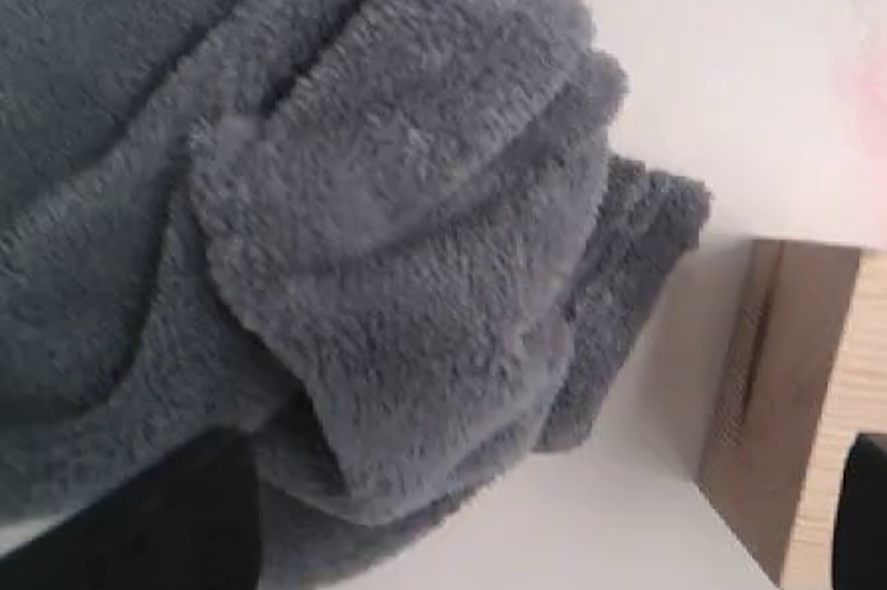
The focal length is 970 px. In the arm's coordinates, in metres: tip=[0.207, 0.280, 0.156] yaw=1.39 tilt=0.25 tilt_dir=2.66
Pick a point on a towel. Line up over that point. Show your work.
Towel: at (264, 169)
Where the gripper would land: (508, 402)
Gap right in the picture: about -0.047 m
Gap up in the picture: about 0.045 m
Picture right, in the arm's axes = (cos(yaw), sin(yaw)) = (cos(1.39), sin(1.39)) = (0.180, 0.984)
Picture up, in the arm's axes = (-sin(yaw), cos(yaw)) = (-0.984, 0.180)
Move = gap right * picture right + gap up * picture up = -0.047 * (0.180, 0.984) + 0.045 * (-0.984, 0.180) = (-0.053, -0.038) m
Target = tip + move = (0.207, 0.280) + (-0.053, -0.038) = (0.154, 0.242) m
Distance to move = sqrt((-0.053)^2 + (-0.038)^2) = 0.065 m
Already lined up (within 0.02 m)? 0.065 >= 0.02, so no
